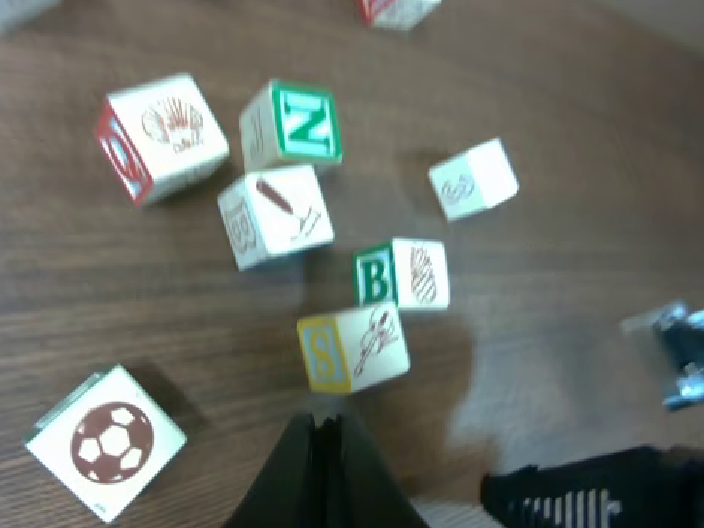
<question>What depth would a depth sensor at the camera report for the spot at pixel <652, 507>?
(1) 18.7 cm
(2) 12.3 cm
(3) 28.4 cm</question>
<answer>1</answer>
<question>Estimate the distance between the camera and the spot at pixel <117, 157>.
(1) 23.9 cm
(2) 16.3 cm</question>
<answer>2</answer>
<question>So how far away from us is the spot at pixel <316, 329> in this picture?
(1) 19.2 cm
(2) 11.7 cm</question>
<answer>1</answer>
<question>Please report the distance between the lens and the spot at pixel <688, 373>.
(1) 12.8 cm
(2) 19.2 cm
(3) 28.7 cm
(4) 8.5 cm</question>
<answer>2</answer>
